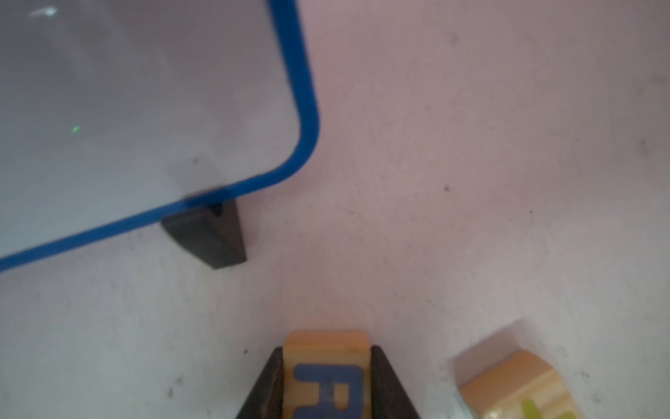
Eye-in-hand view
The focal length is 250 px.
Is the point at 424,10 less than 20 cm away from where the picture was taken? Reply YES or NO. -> YES
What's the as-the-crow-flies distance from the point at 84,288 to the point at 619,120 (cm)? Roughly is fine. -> 23 cm
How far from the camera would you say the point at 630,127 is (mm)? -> 107 mm
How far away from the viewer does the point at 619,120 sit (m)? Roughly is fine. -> 0.11 m
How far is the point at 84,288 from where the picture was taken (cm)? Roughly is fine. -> 10 cm
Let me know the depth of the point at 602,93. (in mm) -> 108 mm
